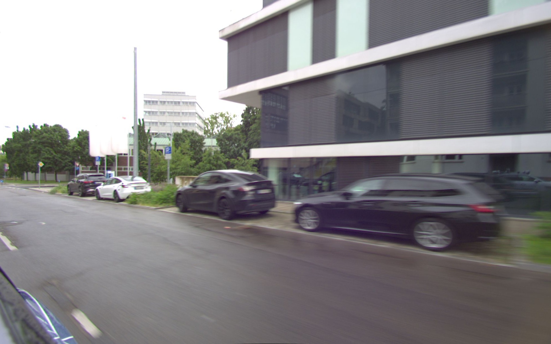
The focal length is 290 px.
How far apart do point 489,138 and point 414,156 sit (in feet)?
10.0

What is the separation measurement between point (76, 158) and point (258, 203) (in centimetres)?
6946

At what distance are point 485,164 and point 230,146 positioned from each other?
51308 millimetres

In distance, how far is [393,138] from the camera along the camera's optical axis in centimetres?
1099

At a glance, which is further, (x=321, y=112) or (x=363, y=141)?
(x=321, y=112)

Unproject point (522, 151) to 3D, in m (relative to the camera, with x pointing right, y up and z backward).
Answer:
(7.49, 0.57, -8.54)

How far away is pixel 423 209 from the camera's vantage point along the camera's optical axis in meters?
5.54

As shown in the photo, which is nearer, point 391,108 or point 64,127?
point 391,108

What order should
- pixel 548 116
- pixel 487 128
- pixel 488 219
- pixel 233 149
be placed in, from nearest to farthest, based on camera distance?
pixel 488 219 < pixel 548 116 < pixel 487 128 < pixel 233 149

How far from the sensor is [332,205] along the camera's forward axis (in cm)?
682

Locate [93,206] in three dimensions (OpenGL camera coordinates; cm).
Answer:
(-856, -167, -1376)

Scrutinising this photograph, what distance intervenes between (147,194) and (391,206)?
39.6 ft

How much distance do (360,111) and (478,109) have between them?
398 cm

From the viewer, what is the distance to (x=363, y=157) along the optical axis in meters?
11.9

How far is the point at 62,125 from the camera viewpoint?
6338 cm

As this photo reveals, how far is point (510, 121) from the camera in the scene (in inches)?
337

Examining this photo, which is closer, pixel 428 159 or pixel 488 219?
pixel 488 219

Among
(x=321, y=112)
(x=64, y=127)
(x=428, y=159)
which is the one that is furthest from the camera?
(x=64, y=127)

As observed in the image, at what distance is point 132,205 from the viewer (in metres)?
13.9

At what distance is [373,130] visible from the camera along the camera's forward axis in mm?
11372

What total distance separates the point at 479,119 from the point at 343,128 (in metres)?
4.73

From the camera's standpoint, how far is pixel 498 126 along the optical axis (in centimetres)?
879

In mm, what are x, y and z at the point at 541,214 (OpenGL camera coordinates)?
(5651, -877, -5989)
